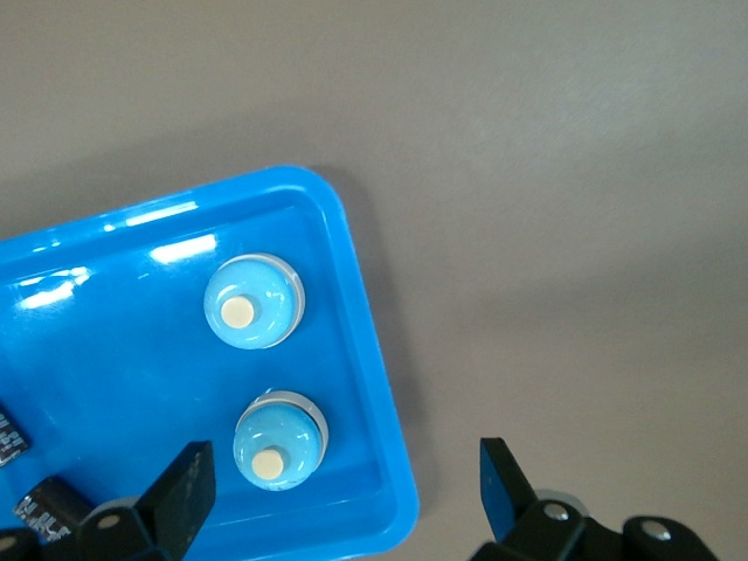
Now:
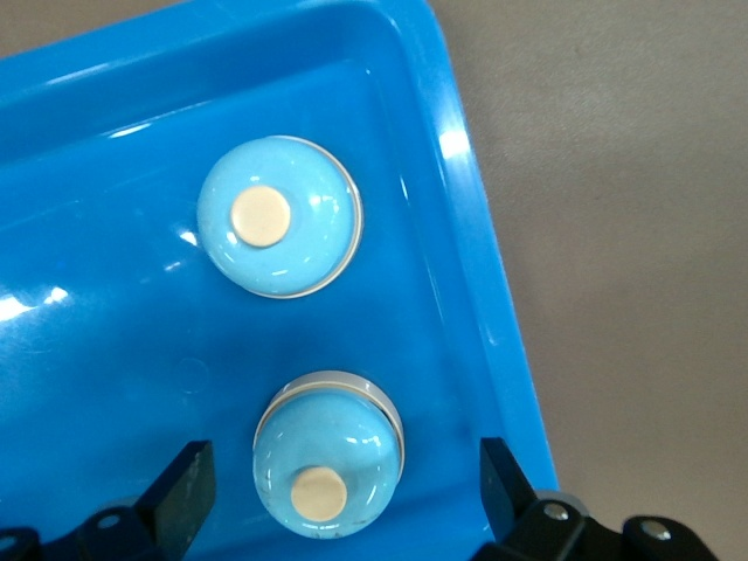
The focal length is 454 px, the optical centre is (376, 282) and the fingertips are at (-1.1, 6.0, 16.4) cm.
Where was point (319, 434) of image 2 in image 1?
[271, 430]
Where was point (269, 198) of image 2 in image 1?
[241, 302]
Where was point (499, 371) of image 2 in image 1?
[374, 399]
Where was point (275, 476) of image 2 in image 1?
[245, 453]
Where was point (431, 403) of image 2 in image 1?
[345, 411]
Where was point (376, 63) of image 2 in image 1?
[310, 211]
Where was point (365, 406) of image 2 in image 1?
[299, 414]
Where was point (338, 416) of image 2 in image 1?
[282, 420]
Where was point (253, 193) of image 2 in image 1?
[232, 300]
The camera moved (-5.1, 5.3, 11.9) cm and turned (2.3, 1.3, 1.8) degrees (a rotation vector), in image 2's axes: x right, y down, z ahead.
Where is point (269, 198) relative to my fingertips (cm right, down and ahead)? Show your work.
In image 1: (241, 302)
Lens distortion: small
Corrected for the turn = (241, 302) rotated by (-2.3, -1.3, -1.8) degrees = (230, 325)
Disparity in y = 325 - 198 = 127 px
Pixels from centre = 325 - 282 = 43 px
Depth = (focal length · move down - pixels from centre · move ahead) / disparity = (454 · 5.3 - 43 · 11.9) / 127 = (2406.2 - 511.7) / 127 = 1894.5 / 127 = 14.9 cm
Right of the camera = (x - centre x) · depth / focal length = (269 - 376) · 14.9 / 454 = -3.5 cm
Down from the camera = (y - centre y) · depth / focal length = (198 - 282) · 14.9 / 454 = -2.8 cm
Offset = (right, down, depth) - fingertips = (-3.5, -2.8, 14.9) - (-1.1, 6.0, 16.4) = (-2.4, -8.8, -1.5) cm
Would closing now pinch that exact spot? no
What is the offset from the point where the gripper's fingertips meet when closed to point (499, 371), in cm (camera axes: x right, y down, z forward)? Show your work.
In image 1: (374, 399)
Lens distortion: small
Corrected for the turn = (374, 399) rotated by (-2.3, -1.3, -1.8) degrees = (368, 419)
Disparity in x = 368 - 499 = -131 px
Pixels from centre = 368 - 376 = -8 px
Depth = (focal length · move right - pixels from centre · move ahead) / disparity = (454 · (-5.1) - (-8) · 11.9) / (-131) = (-2315.4 - (-95.2)) / (-131) = -2220.2 / (-131) = 16.9 cm
Right of the camera = (x - centre x) · depth / focal length = (499 - 376) · 16.9 / 454 = 4.6 cm
Down from the camera = (y - centre y) · depth / focal length = (371 - 282) · 16.9 / 454 = 3.3 cm
Offset = (right, down, depth) - fingertips = (4.6, 3.3, 16.9) - (-1.1, 6.0, 16.4) = (5.7, -2.7, 0.5) cm
Would closing now pinch that exact spot? no
